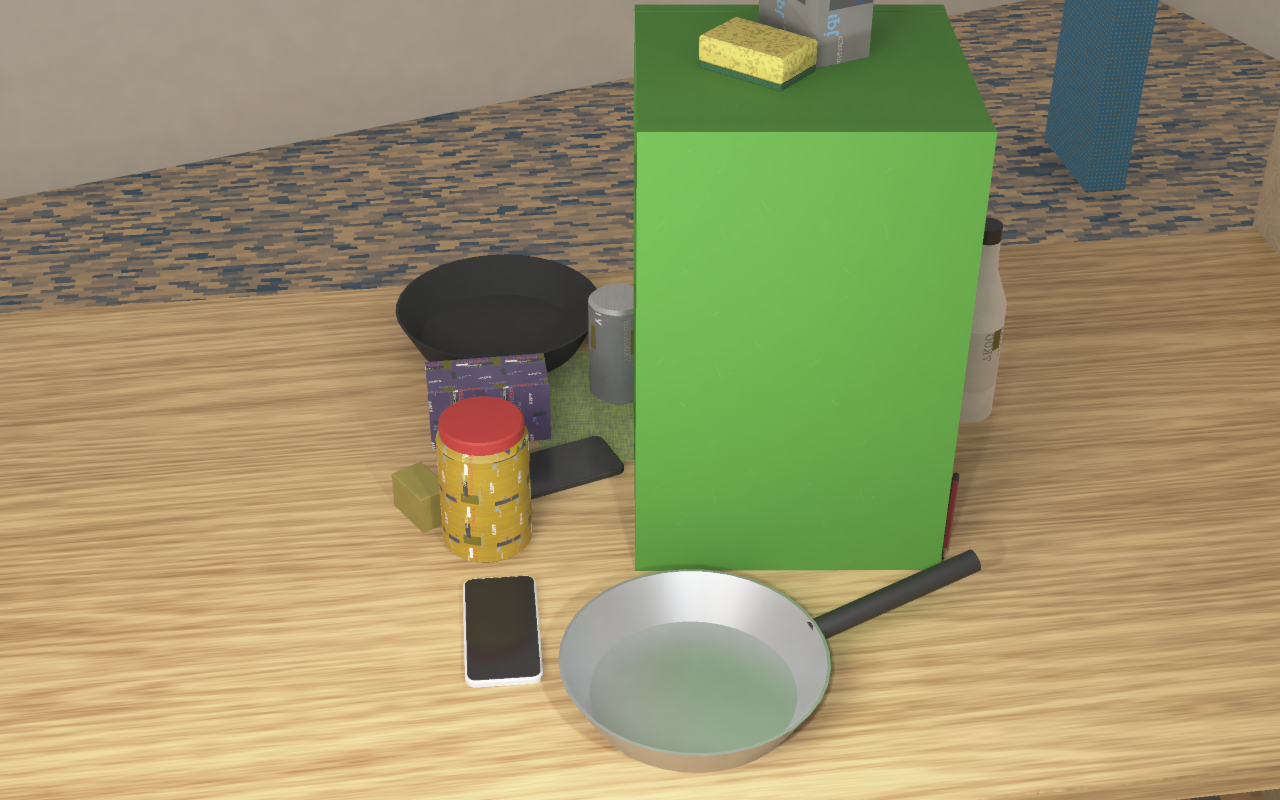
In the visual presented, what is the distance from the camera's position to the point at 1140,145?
407.2 centimetres

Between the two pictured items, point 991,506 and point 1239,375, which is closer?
point 991,506

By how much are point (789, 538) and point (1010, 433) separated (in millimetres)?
353

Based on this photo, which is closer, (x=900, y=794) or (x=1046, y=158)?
(x=900, y=794)

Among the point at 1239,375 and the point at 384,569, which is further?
the point at 1239,375

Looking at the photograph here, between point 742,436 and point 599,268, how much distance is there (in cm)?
201.0

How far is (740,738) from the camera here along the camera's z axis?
1.496 m

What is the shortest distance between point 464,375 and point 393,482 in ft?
0.508

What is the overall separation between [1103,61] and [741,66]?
242.1cm

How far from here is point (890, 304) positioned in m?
1.520

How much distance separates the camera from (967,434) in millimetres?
1883

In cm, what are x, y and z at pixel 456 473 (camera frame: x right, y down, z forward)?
(-17.4, 7.0, 163.6)

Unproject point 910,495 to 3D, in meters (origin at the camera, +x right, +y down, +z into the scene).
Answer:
(0.257, 0.091, 1.639)

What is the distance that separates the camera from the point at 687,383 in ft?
5.134

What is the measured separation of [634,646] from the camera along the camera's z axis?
1.592m

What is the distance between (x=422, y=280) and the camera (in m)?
2.070

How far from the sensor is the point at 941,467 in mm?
1621
